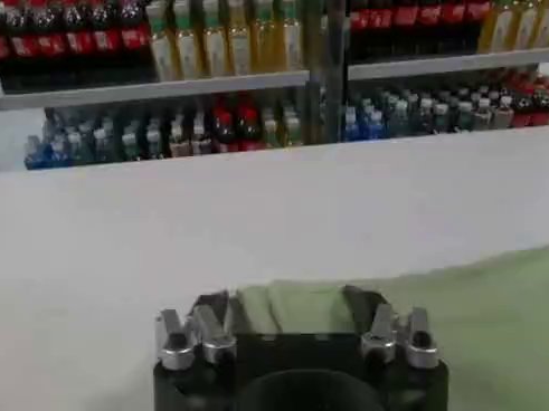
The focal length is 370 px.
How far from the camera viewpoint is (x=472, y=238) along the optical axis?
27.6 cm

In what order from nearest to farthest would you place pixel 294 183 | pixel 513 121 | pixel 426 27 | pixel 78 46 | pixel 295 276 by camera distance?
pixel 295 276
pixel 294 183
pixel 78 46
pixel 426 27
pixel 513 121

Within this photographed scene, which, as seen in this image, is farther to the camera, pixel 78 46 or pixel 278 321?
pixel 78 46

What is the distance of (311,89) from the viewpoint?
1090mm

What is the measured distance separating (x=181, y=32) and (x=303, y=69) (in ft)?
1.151

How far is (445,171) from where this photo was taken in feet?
1.203

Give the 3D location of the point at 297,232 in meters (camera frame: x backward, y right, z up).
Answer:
(-0.290, 0.018, -0.021)

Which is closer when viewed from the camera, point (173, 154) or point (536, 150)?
point (536, 150)

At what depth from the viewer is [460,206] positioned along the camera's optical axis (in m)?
0.315

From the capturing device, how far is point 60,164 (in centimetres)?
108.3

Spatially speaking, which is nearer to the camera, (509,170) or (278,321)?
(278,321)

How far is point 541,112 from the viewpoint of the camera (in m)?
1.230

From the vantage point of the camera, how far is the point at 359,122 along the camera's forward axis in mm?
1212

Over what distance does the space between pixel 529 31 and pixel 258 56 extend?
812 millimetres

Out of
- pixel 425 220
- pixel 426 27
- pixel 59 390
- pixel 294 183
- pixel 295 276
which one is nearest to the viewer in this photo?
pixel 59 390

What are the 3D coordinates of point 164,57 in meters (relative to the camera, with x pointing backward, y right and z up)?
(-1.007, -0.301, 0.406)

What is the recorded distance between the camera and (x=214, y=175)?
37.6 centimetres

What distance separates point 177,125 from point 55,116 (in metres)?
0.513

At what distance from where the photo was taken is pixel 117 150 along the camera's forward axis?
1105mm

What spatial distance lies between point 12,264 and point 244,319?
0.185 m

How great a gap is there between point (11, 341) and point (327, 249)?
0.207 m

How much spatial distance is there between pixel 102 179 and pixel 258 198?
0.567ft

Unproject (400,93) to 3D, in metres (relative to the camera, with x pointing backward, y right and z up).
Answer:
(-1.278, 0.433, 0.385)
